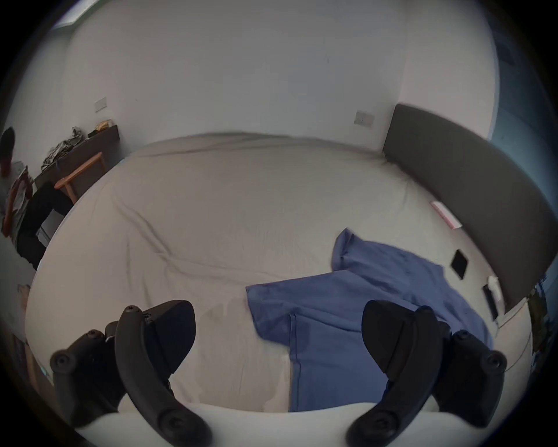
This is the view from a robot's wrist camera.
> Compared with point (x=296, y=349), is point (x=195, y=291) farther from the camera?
Yes
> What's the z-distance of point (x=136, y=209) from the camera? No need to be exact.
About 393 millimetres
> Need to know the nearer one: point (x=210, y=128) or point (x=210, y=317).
Point (x=210, y=317)
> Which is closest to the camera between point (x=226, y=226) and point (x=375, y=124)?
Point (x=226, y=226)
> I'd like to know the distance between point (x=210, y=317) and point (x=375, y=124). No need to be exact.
About 1515 millimetres
